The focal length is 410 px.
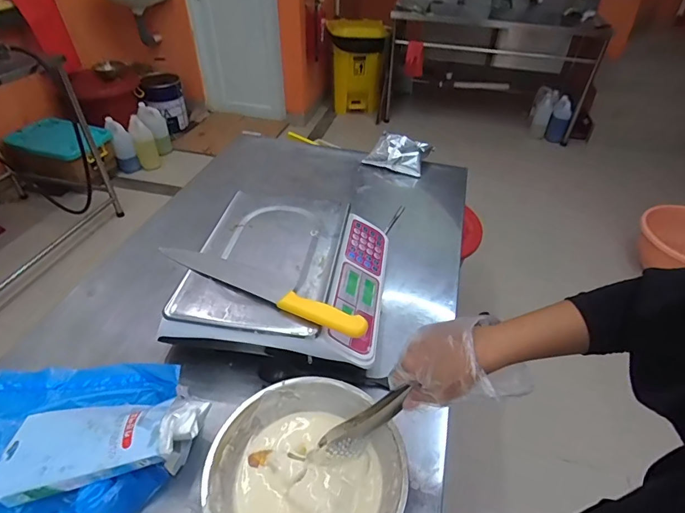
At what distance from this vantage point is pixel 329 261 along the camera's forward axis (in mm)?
684

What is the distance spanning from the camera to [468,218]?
1.680m

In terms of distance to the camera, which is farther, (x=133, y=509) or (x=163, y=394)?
(x=163, y=394)

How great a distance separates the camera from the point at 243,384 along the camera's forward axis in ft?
2.152

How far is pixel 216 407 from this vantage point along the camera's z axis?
593mm

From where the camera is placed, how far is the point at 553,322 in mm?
397

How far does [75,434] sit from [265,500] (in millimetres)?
246

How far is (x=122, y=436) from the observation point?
49.2 cm

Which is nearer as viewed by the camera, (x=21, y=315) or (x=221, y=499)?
(x=221, y=499)

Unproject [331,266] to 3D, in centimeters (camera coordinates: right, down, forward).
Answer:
(-1.7, 1.7, 68.2)

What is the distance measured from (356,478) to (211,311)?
0.303m

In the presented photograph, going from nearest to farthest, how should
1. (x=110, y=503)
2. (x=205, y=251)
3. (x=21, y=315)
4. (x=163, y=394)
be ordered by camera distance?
(x=110, y=503) → (x=163, y=394) → (x=205, y=251) → (x=21, y=315)

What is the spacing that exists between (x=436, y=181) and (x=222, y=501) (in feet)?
2.884

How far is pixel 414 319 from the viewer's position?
2.423 ft

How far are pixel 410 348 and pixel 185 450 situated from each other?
31.2 centimetres

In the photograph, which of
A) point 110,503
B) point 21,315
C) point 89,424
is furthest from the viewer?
point 21,315

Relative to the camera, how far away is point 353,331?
561mm

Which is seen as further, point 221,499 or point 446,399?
point 221,499

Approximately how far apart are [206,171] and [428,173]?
1.905 feet

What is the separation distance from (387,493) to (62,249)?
87.47 inches

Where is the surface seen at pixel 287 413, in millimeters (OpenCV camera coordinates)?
(-75, 216, 567)

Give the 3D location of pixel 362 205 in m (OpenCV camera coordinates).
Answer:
(0.051, -0.127, 1.024)

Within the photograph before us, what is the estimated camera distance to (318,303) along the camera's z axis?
1.928ft
